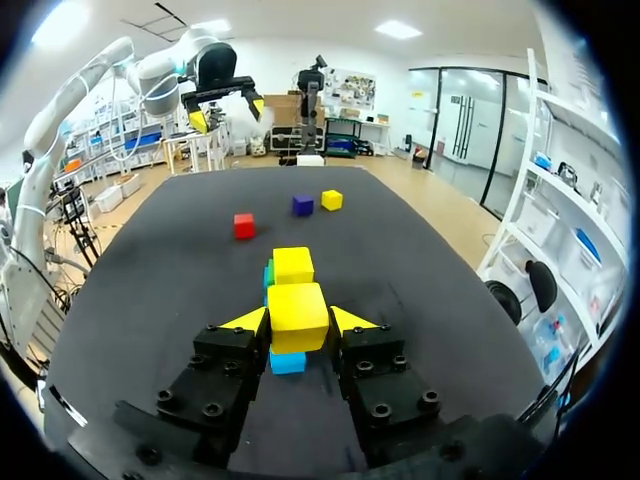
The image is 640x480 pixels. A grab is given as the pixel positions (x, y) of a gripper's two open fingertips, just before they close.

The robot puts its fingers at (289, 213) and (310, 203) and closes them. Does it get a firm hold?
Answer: Yes

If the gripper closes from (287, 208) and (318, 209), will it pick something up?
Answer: Yes

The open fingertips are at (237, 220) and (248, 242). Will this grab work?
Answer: Yes

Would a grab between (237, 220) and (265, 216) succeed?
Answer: No

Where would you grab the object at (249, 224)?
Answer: [[230, 231], [260, 228]]

